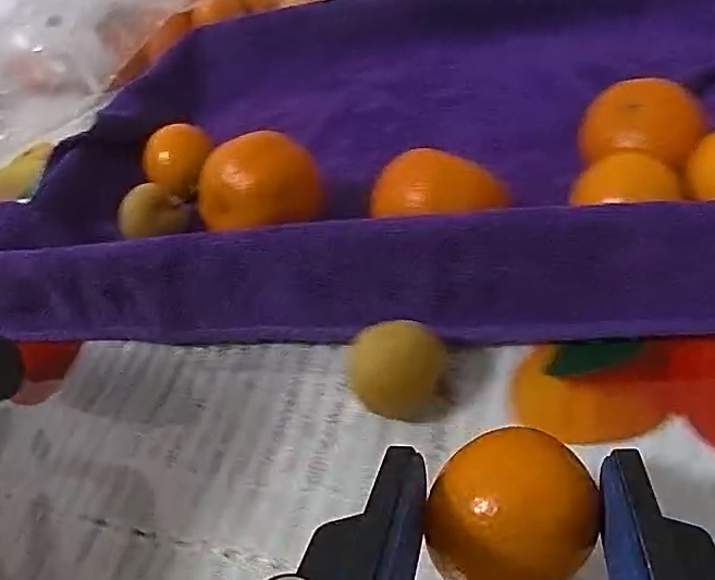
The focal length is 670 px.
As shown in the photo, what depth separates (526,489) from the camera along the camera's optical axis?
10.2 centimetres

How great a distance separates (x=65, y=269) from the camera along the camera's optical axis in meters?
0.223

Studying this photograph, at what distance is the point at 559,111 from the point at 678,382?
0.141m

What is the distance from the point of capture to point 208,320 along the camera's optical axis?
210 mm

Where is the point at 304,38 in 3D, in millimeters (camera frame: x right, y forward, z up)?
(-34, 352, 137)

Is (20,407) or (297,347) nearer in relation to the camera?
(297,347)

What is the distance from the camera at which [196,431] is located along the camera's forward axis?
0.638 ft

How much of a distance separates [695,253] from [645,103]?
0.209 feet

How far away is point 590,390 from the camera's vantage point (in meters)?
0.164

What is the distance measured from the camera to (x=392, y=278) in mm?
181

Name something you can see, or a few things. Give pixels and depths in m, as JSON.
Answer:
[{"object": "purple towel-lined tray", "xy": [391, 274], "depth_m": 0.181}, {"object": "small yellow-green fruit", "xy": [149, 210], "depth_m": 0.248}, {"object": "loose orange", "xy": [512, 511], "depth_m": 0.101}]

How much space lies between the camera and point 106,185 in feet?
0.963

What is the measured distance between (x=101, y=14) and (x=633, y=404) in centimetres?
41.0

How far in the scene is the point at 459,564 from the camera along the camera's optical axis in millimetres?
105

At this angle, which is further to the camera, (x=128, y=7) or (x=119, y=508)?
(x=128, y=7)

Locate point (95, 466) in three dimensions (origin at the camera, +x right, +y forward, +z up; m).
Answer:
(-0.085, 0.196, -0.054)

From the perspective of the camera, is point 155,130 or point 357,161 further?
point 155,130

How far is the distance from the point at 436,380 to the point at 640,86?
4.59 inches
